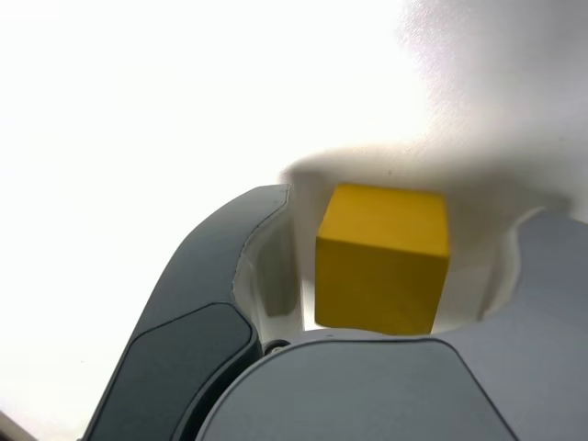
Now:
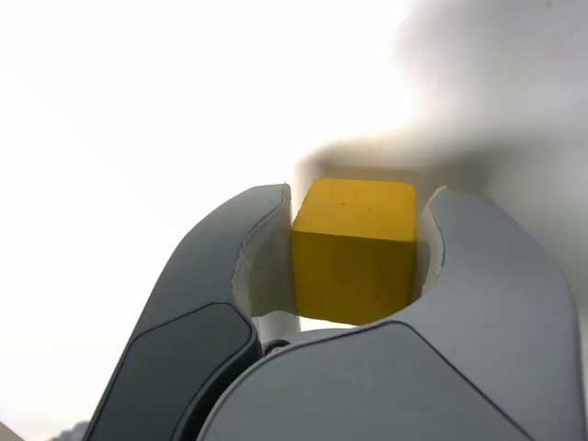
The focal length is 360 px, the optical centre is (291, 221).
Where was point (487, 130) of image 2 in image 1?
[534, 146]
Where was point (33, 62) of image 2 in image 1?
[15, 72]
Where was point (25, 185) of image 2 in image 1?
[19, 200]
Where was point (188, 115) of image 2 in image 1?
[182, 128]
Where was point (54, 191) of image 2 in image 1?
[48, 207]
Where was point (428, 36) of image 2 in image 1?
[462, 32]
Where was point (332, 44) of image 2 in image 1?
[343, 45]
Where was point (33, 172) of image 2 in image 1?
[25, 187]
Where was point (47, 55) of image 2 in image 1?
[28, 63]
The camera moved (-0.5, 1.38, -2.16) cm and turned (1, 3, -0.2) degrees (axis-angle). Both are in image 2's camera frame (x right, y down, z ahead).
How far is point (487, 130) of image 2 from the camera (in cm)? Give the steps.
In image 1: (534, 146)
Lens distortion: small
Without the rotation = (534, 146) rotated by (-1, -3, 0.2) degrees = (507, 156)
Parallax in y = 156 - 130 = 26 px
Pixels from centre = 156 - 221 = -65 px
Depth = (focal length * move down - pixels from centre * move ahead) / parallax = (360 * 1.38 - (-65) * (-2.16)) / 26 = (496.8 - 140.4) / 26 = 356.4 / 26 = 13.7 cm
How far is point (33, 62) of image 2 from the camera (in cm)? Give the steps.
In image 1: (15, 72)
Lens distortion: small
Without the rotation = (15, 72) rotated by (-1, -3, 0.2) degrees = (-13, 72)
Parallax in x = -13 - 33 = -46 px
Pixels from centre = -13 - 291 = -304 px
Depth = (focal length * move right - pixels from centre * move ahead) / parallax = (360 * (-0.5) - (-304) * (-2.16)) / (-46) = (-180 - 656.64) / (-46) = -836.64 / (-46) = 18.2 cm
